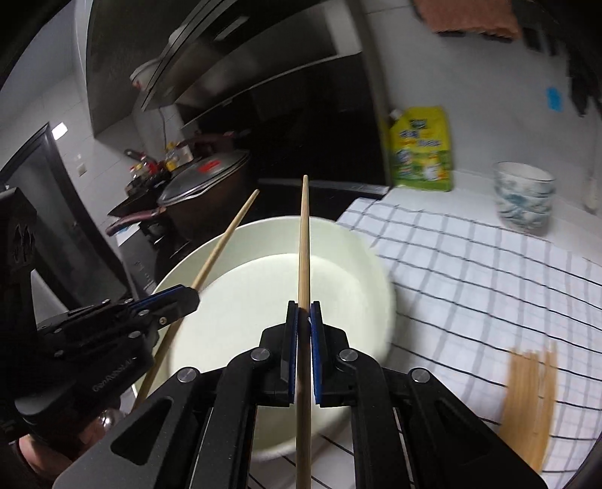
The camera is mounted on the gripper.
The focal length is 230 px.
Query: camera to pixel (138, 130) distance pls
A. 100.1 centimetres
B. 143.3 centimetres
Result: B
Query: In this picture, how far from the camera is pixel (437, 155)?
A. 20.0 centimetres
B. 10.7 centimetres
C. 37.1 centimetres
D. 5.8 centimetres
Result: C
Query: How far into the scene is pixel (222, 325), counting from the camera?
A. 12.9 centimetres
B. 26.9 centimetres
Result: B
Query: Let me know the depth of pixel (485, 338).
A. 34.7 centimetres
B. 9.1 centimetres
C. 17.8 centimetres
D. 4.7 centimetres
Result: C
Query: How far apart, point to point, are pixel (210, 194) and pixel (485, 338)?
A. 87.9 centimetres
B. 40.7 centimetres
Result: B
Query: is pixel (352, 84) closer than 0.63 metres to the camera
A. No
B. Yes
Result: B
